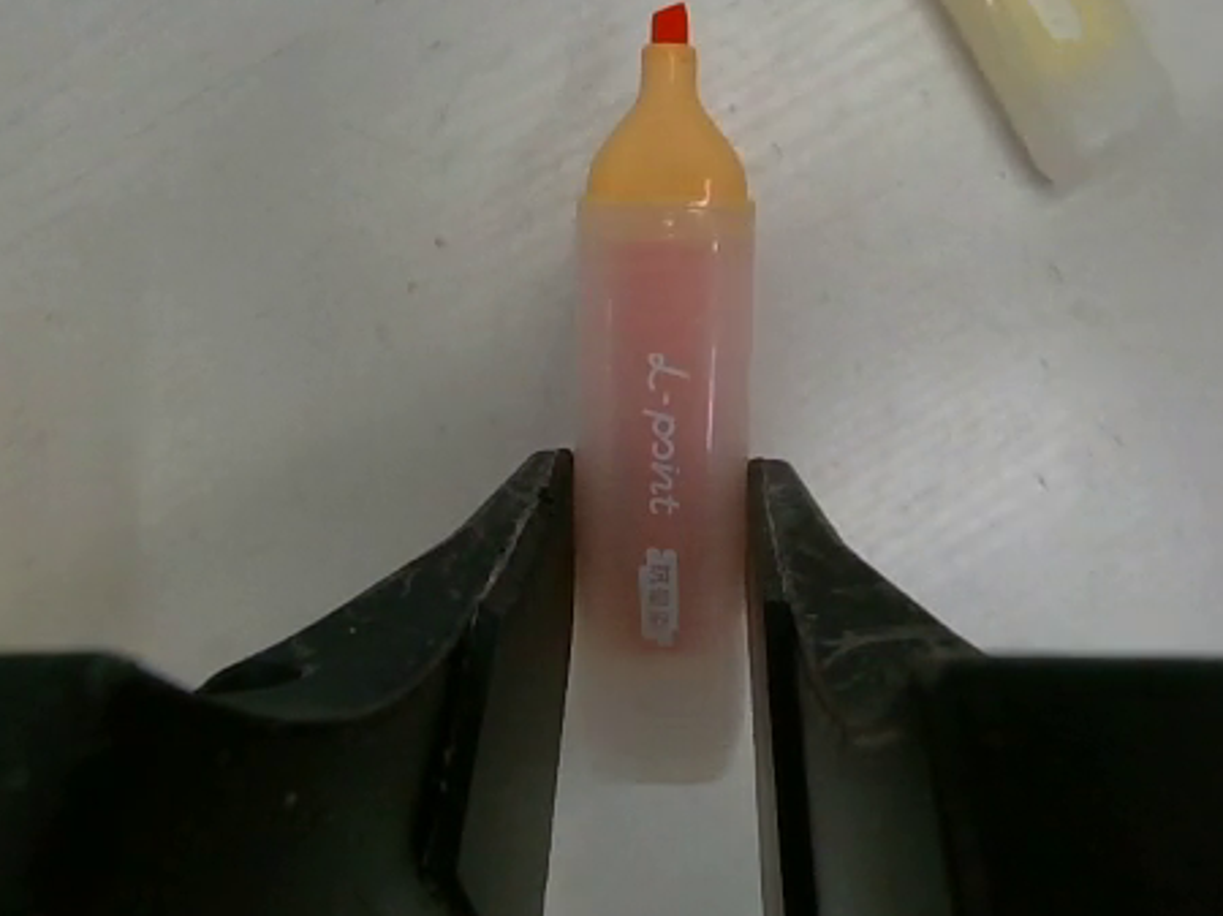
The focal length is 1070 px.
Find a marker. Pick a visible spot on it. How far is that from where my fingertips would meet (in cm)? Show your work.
Where the fingertips would meet: pixel (663, 483), depth: about 14.9 cm
Marker: pixel (664, 216), depth: about 13.8 cm
Ahead = object depth - fingertip depth = 13.8 - 14.9 = -1.1 cm
Right of the fingertips: about 0.0 cm
Down from the fingertips: about -3.6 cm
Straight-line distance = sqrt(ahead^2 + right^2 + down^2) = sqrt((-1.1)^2 + 0.0^2 + (-3.6)^2) = 3.8 cm
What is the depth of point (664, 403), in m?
0.14
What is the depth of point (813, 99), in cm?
17.2
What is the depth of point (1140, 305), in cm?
17.7
